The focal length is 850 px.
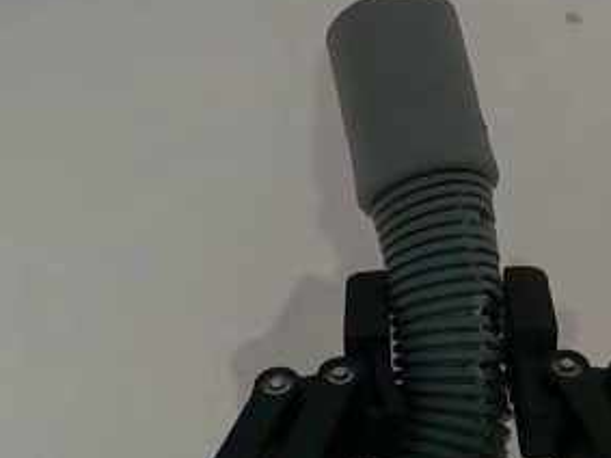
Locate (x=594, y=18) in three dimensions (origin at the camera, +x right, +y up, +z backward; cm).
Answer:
(9.5, 6.9, -26.9)

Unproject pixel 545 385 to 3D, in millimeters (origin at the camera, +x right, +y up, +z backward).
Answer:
(43, -28, -149)

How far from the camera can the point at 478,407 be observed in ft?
0.507

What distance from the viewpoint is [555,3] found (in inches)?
10.62

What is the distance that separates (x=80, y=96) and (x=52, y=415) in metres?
0.091

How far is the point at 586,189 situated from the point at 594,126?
0.072 ft

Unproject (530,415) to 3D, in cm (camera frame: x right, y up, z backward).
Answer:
(4.0, -3.3, -14.7)

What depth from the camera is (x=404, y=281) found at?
0.540 ft

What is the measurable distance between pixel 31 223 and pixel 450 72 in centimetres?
12.8

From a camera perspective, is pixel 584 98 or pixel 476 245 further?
pixel 584 98

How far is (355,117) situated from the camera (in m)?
0.174

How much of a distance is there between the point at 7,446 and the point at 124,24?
12.3cm

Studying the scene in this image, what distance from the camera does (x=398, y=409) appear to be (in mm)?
153

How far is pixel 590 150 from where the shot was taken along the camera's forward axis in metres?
0.252

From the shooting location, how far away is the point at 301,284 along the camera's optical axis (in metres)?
0.234

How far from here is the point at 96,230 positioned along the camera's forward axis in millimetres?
239

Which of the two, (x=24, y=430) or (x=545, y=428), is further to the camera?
(x=24, y=430)

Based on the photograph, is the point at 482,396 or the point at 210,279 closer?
the point at 482,396

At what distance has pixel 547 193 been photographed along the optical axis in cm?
24.7

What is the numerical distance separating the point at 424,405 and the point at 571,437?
2.8 cm
